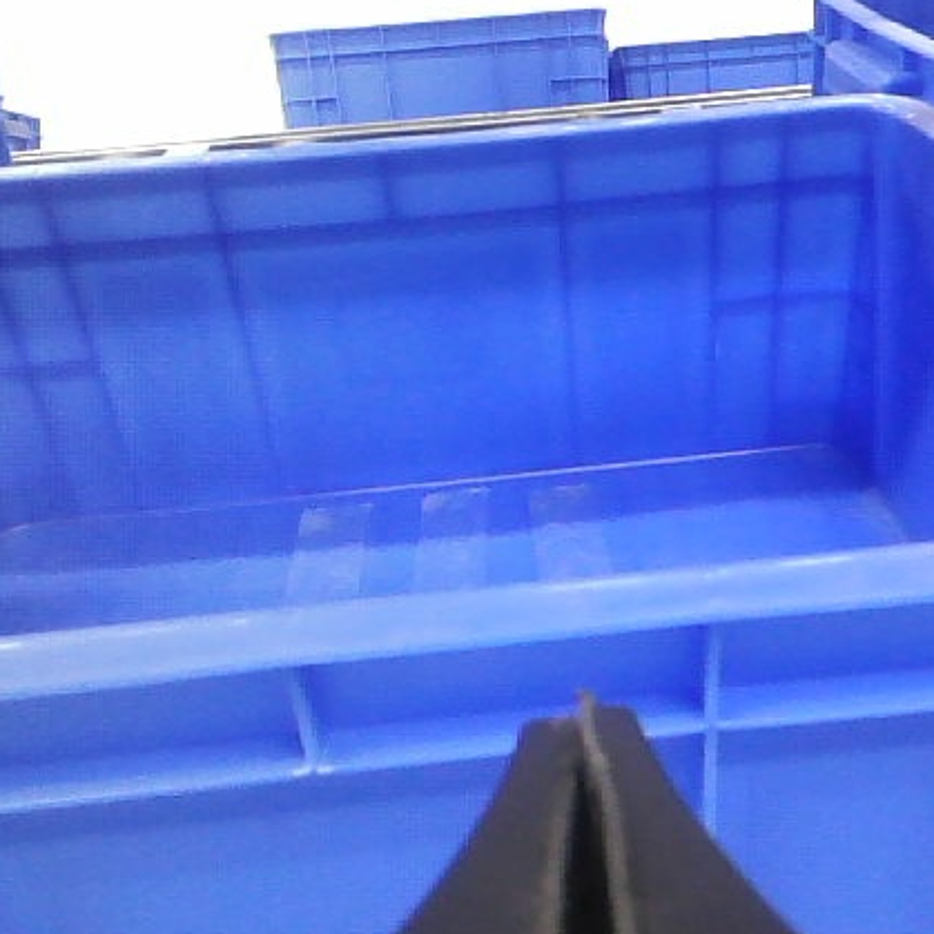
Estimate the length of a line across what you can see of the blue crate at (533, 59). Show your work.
Actual size ~ 41.4 cm
Edge pixels: (280, 80), (604, 55)
Size in pixels = sqrt((604 - 280)**2 + (80 - 55)**2) = 325 px
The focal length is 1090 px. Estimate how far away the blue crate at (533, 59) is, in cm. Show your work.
Depth = focal length * actual size / size in pixels = 1090 * 41.4 / 325 = 138.8 cm
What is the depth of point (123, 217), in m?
0.437
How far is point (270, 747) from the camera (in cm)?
18.4
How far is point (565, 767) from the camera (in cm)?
9.9
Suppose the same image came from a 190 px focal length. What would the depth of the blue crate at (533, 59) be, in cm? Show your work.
Depth = focal length * actual size / size in pixels = 190 * 41.4 / 325 = 24.2 cm
